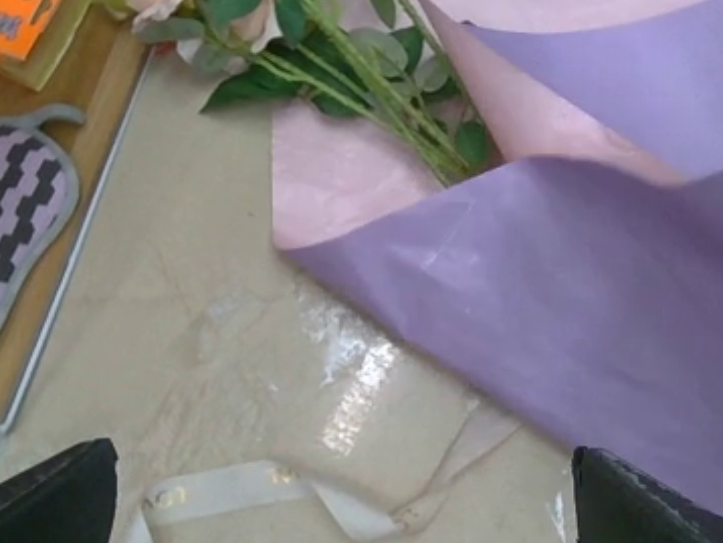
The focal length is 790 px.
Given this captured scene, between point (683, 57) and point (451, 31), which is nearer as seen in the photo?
point (451, 31)

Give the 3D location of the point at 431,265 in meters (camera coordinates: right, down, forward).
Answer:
(0.037, -0.003, 0.421)

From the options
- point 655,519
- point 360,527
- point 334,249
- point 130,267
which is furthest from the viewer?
point 130,267

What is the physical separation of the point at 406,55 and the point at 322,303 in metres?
0.154

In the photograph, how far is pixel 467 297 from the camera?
420 mm

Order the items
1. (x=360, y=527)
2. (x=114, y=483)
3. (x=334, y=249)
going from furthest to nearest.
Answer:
(x=334, y=249)
(x=360, y=527)
(x=114, y=483)

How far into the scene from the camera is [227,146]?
1.620ft

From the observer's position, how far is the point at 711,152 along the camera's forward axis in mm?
462

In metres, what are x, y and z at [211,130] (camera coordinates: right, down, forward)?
(-0.093, -0.087, 0.498)

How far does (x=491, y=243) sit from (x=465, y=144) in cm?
6.9

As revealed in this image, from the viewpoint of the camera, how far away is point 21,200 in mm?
457

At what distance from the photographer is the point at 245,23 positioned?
460mm

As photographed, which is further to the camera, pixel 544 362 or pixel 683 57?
pixel 683 57

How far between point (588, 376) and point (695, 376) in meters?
0.055

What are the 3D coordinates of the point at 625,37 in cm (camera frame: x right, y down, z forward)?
(16.3, -14.4, 49.2)

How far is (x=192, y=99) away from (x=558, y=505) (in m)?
0.328

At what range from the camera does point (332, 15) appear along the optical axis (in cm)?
47.4

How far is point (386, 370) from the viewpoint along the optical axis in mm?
448

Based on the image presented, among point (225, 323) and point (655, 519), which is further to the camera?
point (225, 323)

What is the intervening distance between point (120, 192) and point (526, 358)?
0.264m

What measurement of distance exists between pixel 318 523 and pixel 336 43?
27.3cm

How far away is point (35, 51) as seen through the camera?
474 millimetres

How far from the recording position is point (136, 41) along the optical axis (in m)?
0.503
